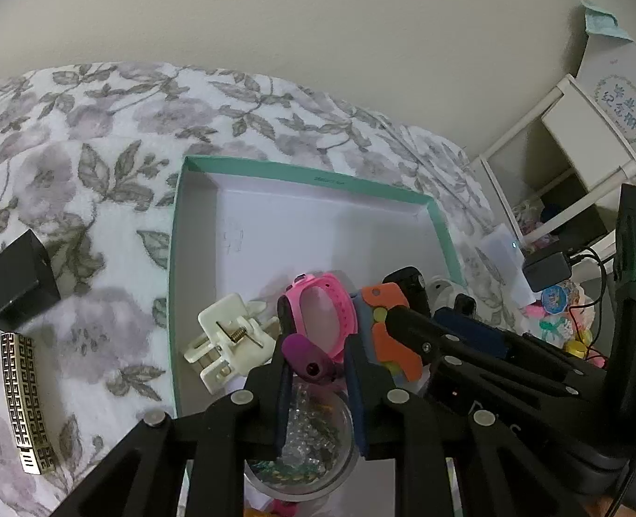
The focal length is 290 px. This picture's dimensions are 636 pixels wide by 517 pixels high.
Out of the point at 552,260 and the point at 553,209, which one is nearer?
the point at 552,260

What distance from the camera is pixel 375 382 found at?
0.268 feet

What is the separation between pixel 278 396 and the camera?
0.075 meters

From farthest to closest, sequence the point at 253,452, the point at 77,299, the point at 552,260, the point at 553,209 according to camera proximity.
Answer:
the point at 553,209
the point at 552,260
the point at 77,299
the point at 253,452

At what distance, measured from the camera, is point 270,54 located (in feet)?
0.928

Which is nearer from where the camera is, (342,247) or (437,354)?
(437,354)

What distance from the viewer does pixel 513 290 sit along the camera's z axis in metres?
0.322

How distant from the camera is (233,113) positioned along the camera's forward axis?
245mm

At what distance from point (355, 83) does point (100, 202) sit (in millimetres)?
339

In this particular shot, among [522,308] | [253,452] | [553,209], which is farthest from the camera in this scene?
[553,209]

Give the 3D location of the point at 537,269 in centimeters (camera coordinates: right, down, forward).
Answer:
(28.4, 1.2, 29.2)

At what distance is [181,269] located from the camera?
16.2 cm

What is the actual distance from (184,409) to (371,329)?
0.125 m

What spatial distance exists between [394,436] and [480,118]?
0.535 meters

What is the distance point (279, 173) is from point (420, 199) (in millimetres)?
143

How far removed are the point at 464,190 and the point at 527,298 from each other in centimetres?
18.1

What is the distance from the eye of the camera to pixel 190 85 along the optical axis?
23.9cm

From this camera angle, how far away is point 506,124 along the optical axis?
0.422 m

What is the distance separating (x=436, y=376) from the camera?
0.088m

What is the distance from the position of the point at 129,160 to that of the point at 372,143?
259 millimetres

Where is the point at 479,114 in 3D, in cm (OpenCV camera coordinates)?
(28.5, -25.7, 40.3)

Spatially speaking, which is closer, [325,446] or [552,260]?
[325,446]

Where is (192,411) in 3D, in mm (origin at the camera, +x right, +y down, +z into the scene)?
(-68, 83, 130)
